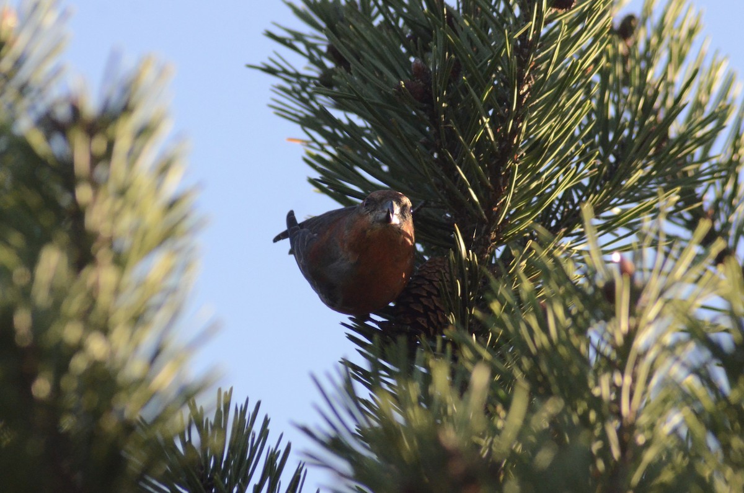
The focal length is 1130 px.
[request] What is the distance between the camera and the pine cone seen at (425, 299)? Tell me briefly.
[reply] The depth is 632 mm.
